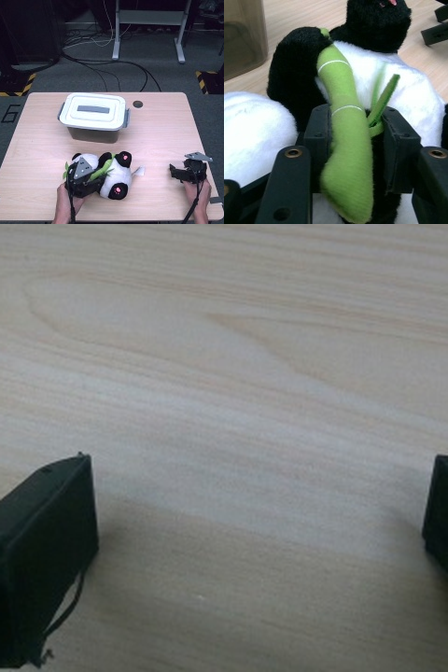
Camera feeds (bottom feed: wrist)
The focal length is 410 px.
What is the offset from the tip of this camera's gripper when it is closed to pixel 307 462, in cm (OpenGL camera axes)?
(1.4, 0.3, 0.0)

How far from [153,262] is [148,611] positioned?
0.406 ft

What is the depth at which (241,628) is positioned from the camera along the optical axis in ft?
0.303

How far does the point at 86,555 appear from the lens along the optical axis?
86 mm

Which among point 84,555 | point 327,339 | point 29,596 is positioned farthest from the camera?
point 327,339

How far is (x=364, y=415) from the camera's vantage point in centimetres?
12.0

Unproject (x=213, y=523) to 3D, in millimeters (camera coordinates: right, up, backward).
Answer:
(-3, -19, -104)

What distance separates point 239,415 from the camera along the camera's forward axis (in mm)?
120

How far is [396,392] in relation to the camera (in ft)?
0.405

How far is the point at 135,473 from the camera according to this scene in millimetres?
111

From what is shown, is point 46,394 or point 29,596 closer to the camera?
point 29,596

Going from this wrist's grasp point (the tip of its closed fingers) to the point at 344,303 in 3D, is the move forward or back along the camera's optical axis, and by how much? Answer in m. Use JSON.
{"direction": "forward", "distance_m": 0.030}

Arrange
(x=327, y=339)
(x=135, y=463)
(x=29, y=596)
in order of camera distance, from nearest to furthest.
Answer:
(x=29, y=596) → (x=135, y=463) → (x=327, y=339)

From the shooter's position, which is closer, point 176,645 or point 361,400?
point 176,645

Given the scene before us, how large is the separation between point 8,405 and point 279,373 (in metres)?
0.083

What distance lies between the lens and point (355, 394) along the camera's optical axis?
0.123 m

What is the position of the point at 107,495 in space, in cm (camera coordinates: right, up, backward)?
(-3.1, -1.3, -10.8)

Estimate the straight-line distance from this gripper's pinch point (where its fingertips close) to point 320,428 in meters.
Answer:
0.023

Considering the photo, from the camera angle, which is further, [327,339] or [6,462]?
[327,339]

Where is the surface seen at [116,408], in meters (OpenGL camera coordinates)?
(-0.032, 0.012, -0.121)

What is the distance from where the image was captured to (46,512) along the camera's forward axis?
65mm

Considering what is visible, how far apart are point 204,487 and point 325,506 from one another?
0.032 meters

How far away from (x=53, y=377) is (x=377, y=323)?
0.108 metres

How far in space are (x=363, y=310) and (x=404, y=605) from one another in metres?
0.096

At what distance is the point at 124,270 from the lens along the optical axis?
151 mm

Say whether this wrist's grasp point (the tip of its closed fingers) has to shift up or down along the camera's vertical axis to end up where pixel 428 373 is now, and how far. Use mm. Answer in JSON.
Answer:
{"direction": "up", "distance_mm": 30}
